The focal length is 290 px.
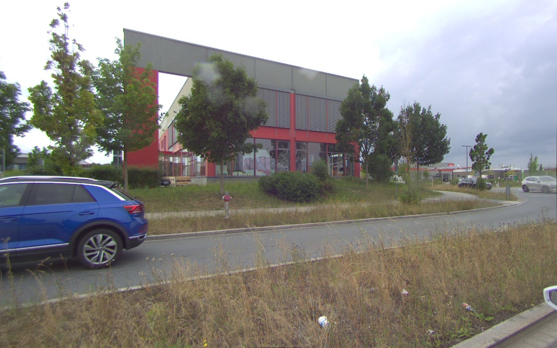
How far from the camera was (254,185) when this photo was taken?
20715mm

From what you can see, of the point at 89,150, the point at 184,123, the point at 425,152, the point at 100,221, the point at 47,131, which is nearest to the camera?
the point at 100,221

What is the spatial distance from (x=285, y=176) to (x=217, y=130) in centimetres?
518

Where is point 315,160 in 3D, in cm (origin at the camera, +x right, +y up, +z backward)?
(258, 112, -2110)

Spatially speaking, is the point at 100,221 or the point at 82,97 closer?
the point at 100,221

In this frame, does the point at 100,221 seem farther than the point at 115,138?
No

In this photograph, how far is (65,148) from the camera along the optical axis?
7.80 m

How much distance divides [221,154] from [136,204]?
12.5 meters

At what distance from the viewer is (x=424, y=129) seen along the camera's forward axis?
2602 centimetres

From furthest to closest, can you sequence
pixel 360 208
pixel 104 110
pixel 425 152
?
pixel 425 152, pixel 104 110, pixel 360 208

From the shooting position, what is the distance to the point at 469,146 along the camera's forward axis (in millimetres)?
29955

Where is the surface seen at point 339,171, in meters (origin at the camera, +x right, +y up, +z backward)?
(6.48, 0.50, -31.36)

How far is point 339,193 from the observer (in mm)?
21155

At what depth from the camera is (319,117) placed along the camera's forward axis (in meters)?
29.7

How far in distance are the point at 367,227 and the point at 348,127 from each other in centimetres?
1744

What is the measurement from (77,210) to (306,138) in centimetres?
2504

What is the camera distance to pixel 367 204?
516 inches

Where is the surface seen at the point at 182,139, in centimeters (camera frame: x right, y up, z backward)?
(-543, 195, -1575)

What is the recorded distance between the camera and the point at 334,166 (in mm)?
35338

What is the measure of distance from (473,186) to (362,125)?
1954 centimetres

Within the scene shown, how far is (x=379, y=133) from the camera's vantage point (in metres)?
22.1

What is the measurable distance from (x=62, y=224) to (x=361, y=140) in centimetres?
2148

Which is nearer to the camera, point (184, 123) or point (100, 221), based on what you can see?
point (100, 221)
